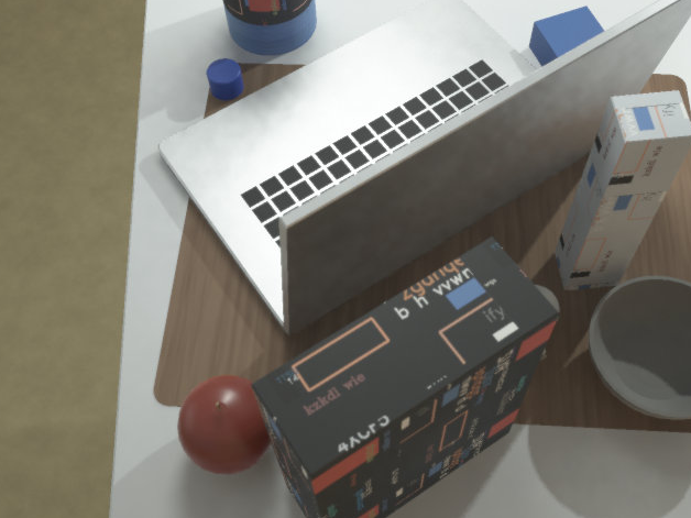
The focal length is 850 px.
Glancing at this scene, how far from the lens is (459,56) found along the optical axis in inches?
31.54

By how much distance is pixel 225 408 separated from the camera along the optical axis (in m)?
0.582

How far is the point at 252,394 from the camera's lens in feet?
1.953

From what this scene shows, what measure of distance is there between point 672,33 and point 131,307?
0.462 meters

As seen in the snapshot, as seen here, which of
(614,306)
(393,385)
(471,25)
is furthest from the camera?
(471,25)

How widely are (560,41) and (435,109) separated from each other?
132 millimetres

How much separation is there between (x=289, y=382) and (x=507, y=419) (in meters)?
0.212

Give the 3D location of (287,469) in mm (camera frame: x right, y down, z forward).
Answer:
(-35, 129, 522)

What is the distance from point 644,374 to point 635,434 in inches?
1.88

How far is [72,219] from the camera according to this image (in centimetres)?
174.6

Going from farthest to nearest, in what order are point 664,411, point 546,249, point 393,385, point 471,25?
point 471,25 > point 546,249 > point 664,411 > point 393,385

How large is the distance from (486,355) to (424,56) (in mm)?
431

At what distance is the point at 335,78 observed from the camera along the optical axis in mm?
793

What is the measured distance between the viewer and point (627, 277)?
2.276ft

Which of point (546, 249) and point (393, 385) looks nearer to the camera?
point (393, 385)

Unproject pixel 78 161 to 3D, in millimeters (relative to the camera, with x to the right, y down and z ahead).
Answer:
(-569, -209, 1819)

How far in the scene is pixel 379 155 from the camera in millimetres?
746

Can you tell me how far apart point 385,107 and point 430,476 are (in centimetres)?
34.4

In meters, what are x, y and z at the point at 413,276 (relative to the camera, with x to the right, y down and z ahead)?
(0.056, 0.014, 0.701)

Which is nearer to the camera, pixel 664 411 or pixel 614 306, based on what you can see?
pixel 664 411

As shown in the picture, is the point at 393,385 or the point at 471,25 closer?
the point at 393,385

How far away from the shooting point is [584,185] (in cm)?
60.8

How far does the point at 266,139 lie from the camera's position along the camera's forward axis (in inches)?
29.94
